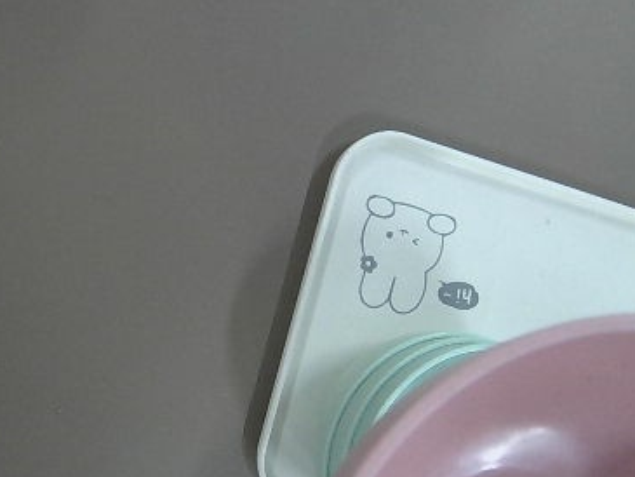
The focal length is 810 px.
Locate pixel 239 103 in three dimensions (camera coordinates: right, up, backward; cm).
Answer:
(-4.2, 7.2, -42.7)

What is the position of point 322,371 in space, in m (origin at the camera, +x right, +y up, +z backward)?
(0.003, -0.076, -0.461)

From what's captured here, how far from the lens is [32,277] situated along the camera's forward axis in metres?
0.39

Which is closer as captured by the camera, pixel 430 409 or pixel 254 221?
pixel 430 409

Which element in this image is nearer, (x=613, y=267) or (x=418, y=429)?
(x=418, y=429)

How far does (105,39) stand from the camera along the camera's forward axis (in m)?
0.40

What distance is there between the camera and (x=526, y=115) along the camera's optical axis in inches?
19.60

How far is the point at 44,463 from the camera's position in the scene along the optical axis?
405mm

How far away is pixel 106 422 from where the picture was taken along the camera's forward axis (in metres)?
0.42

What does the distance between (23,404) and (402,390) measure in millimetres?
189

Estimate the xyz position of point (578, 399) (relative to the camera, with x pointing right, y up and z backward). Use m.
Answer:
(0.067, -0.042, -0.219)

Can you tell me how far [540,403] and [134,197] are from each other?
25.3 cm

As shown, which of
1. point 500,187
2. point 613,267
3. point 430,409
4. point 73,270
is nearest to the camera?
point 430,409

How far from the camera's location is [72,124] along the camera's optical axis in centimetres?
39.4

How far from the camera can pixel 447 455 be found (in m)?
0.22

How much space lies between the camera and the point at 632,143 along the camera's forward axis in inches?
20.91

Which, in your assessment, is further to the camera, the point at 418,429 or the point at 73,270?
the point at 73,270

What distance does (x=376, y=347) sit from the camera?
474mm

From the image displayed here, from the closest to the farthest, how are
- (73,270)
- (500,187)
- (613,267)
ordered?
(73,270), (500,187), (613,267)

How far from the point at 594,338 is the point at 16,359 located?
0.29 m

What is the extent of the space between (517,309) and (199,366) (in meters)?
0.20

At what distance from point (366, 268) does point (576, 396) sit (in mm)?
252

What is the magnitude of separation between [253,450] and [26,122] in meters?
0.21
